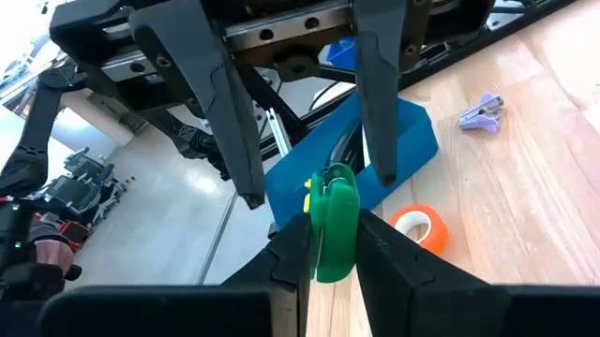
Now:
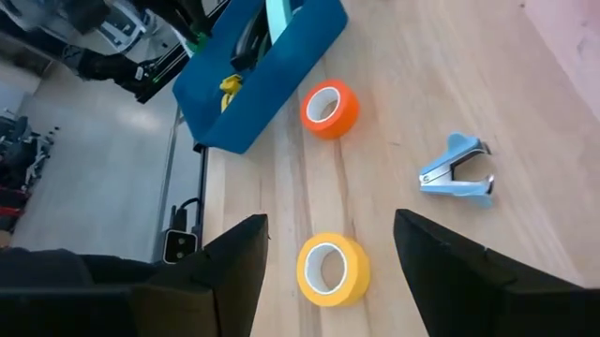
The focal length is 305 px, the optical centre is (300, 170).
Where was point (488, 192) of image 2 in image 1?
out of view
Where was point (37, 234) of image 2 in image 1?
[85, 272]
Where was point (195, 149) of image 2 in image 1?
[269, 236]
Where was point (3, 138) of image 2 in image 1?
[90, 179]
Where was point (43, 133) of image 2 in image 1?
[121, 180]
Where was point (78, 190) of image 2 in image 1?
[132, 237]
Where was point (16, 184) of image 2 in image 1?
[84, 221]
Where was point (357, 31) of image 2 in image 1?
[448, 162]
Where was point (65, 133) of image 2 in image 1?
[138, 183]
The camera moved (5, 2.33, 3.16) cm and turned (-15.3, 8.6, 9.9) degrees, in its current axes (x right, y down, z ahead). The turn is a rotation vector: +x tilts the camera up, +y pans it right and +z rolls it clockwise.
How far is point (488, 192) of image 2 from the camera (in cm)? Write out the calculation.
In image 1: out of view, so can't triangulate
Depth by eye ≈ 20.6 cm
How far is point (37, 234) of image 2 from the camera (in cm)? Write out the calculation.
In image 1: (85, 272)
Lens distortion: small
With the camera's turn undone = (85, 272) rotated by (15.3, -8.6, -9.9) degrees = (43, 234)
Shift in x = 43 − 37 = 6 px, too small to triangulate
Depth by eye ≈ 376.2 cm
